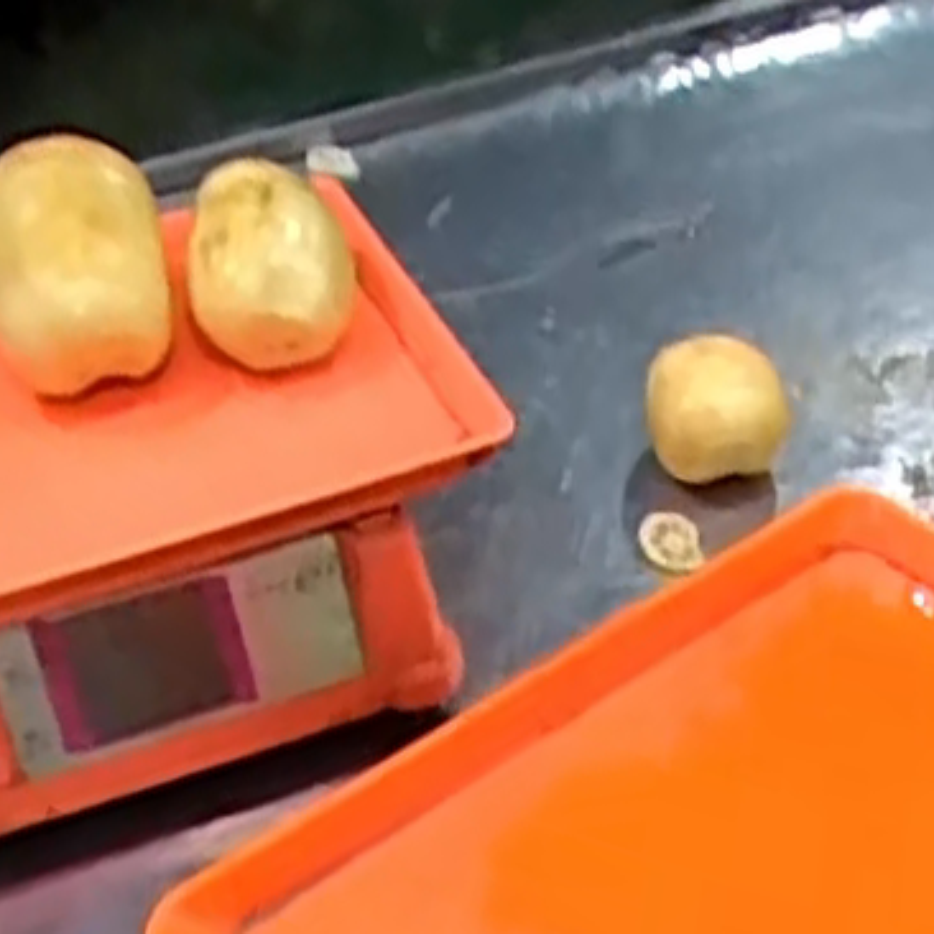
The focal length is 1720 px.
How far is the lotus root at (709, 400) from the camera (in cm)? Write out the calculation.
Edge pixels: (716, 333), (716, 481)
Real size: about 7.0 cm
Size in pixels = 481 - 333 = 148 px
Depth = focal length * real size / size in pixels = 1720 * 7.0 / 148 = 81.4 cm
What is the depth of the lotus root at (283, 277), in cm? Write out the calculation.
Edge pixels: (269, 160), (269, 372)
Real size: about 8.7 cm
Size in pixels = 372 - 160 = 212 px
Depth = focal length * real size / size in pixels = 1720 * 8.7 / 212 = 70.6 cm
